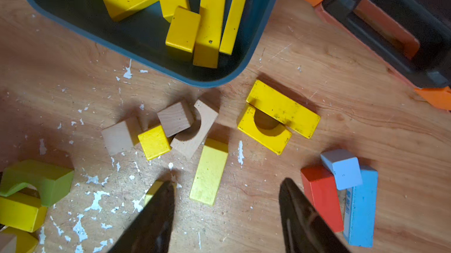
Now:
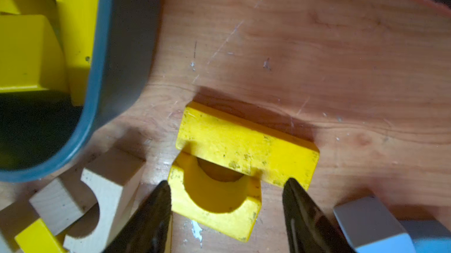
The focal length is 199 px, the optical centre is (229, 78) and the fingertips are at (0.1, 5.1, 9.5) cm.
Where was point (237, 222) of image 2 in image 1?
[277, 142]
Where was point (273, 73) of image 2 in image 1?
[301, 73]
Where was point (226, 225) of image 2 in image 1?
[271, 143]
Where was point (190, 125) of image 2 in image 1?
[257, 89]
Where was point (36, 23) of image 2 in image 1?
[196, 17]
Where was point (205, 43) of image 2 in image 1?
[269, 50]
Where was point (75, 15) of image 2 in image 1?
[210, 18]
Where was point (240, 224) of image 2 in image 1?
[279, 143]
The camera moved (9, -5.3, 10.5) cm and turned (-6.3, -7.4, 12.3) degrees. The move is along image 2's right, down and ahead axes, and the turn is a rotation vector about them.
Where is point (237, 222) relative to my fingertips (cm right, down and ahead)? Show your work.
Match in image 1: (277, 142)
Lens distortion: small
With the camera's turn undone = (277, 142) rotated by (6.3, 7.4, -12.3) degrees = (314, 106)
Parallax in y = 106 − 222 = -116 px
Pixels from centre = 106 − 78 = 28 px
Depth = (focal length × move down − pixels from centre × move ahead) / parallax = (199 × (-5.3) − 28 × 10.5) / (-116) = (-1054.7 − 294) / (-116) = -1348.7 / (-116) = 11.6 cm
Right of the camera ≈ 0.5 cm
Down from the camera ≈ 7.9 cm
Offset = (right, down, depth) − fingertips = (0.5, 7.9, 11.6) − (0.1, 5.1, 9.5) = (0.4, 2.8, 2.1) cm
Would the fingertips close on that exact spot? no
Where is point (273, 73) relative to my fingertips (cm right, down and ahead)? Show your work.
Match in image 1: (301, 73)
Lens distortion: small
With the camera's turn undone = (301, 73) rotated by (6.3, 7.4, -12.3) degrees = (327, 31)
Parallax in x = 327 − 273 = 54 px
Pixels from centre = 327 − 229 = 98 px
Depth = (focal length × move right − pixels from centre × move ahead) / parallax = (199 × 9 − 98 × 10.5) / 54 = (1791 − 1029) / 54 = 762 / 54 = 14.1 cm
Right of the camera = (x − centre x) × depth / focal length = (273 − 229) × 14.1 / 199 = 3.1 cm
Down from the camera = (y − centre y) × depth / focal length = (73 − 78) × 14.1 / 199 = -0.4 cm
Offset = (right, down, depth) − fingertips = (3.1, -0.4, 14.1) − (0.1, 5.1, 9.5) = (3.0, -5.5, 4.6) cm
Would the fingertips close on that exact spot? no
